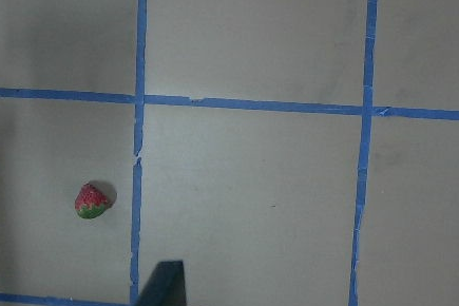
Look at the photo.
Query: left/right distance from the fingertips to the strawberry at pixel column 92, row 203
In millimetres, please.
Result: 229 mm to the left
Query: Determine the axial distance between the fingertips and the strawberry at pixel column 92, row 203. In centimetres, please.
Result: ~35 cm
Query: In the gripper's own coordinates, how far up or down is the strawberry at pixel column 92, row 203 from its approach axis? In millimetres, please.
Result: 95 mm down
